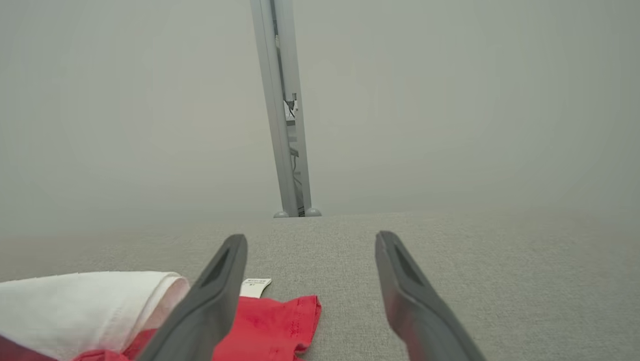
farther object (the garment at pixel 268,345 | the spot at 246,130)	The spot at 246,130.
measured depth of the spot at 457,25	62 centimeters.
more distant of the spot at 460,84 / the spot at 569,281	The spot at 460,84.
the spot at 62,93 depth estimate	67 centimeters.
